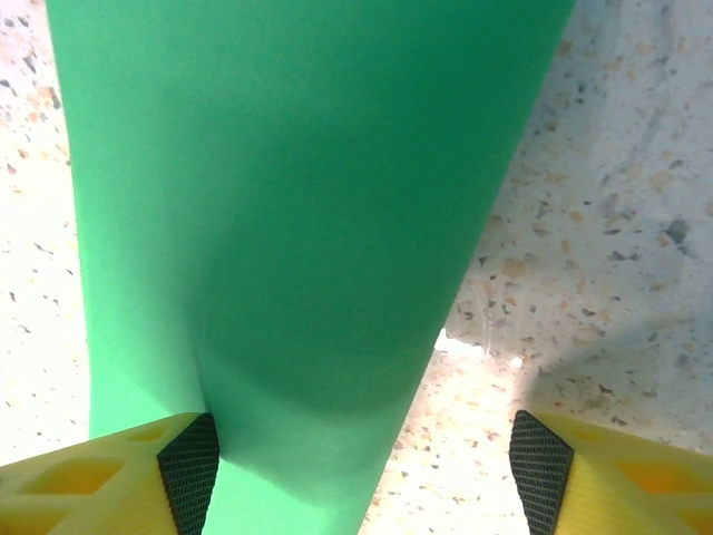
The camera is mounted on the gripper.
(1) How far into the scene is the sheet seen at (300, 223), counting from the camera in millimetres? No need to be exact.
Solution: Somewhere near 86 mm.
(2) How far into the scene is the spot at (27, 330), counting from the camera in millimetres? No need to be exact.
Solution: Somewhere near 138 mm.
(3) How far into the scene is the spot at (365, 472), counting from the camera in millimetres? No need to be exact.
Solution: Somewhere near 111 mm.
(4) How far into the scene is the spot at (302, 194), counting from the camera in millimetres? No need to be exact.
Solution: Somewhere near 83 mm.
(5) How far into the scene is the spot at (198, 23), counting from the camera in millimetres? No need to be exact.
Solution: Somewhere near 77 mm.
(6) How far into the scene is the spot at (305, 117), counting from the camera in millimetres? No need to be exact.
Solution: Somewhere near 77 mm.
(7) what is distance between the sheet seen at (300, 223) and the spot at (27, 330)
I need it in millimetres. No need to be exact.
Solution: They're about 112 mm apart.
